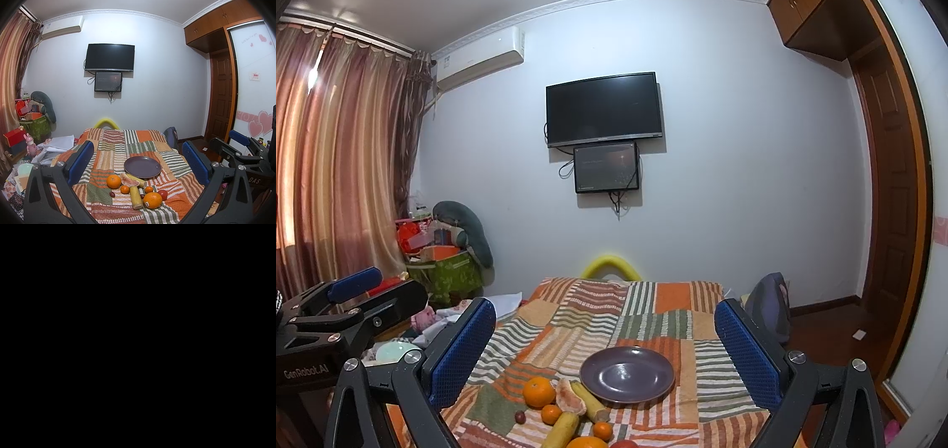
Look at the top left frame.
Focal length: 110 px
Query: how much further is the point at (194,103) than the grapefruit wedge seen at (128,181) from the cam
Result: Looks like 61.2 in.
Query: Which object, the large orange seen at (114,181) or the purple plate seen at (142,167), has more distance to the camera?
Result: It's the purple plate.
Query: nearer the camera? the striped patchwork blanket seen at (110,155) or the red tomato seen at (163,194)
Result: The red tomato.
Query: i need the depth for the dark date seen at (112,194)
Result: 11.7 in.
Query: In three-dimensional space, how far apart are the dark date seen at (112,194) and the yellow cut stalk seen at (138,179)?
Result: My estimate is 5.2 in.
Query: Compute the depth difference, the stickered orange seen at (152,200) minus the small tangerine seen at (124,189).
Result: -2.8 in, approximately.
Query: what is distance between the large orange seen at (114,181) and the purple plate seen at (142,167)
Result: About 7.7 in apart.
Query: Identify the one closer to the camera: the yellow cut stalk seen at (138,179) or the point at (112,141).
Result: Going with the yellow cut stalk seen at (138,179).
